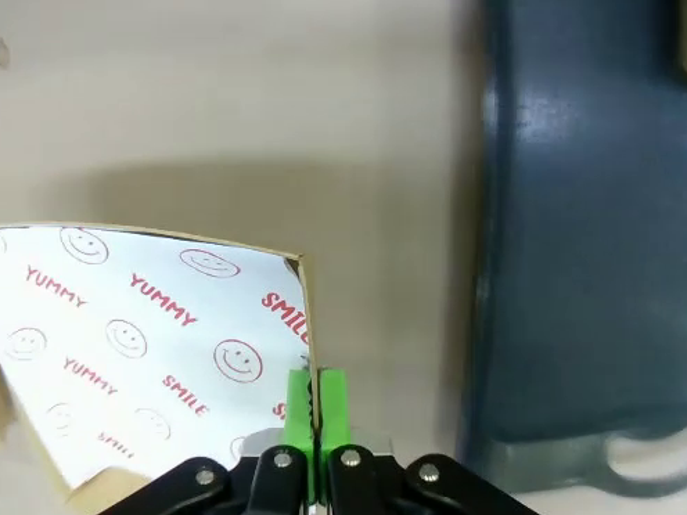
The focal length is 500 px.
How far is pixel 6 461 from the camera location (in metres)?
0.282

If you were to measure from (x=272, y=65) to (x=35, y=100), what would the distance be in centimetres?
11.6

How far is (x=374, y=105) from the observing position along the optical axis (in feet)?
0.666

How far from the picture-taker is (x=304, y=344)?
5.58 inches

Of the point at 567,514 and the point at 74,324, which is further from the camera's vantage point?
the point at 567,514

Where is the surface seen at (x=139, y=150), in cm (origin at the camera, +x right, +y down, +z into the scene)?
(-9.1, -4.8, 20.9)

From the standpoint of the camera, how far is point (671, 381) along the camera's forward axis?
0.818 ft

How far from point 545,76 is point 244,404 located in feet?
0.576

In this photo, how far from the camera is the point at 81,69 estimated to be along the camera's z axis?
0.194 meters

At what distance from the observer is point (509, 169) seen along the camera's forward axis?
208 mm

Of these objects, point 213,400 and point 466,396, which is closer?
point 213,400

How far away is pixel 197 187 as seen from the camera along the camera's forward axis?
0.216 metres

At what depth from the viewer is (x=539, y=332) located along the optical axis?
0.778 ft

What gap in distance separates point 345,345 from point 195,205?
0.322 feet

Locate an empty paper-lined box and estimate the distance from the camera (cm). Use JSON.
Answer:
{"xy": [125, 337], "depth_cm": 14.1}

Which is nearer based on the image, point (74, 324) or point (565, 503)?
point (74, 324)

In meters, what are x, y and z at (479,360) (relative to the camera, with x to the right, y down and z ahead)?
(0.069, 0.051, 0.242)

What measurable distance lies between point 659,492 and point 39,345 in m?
0.330
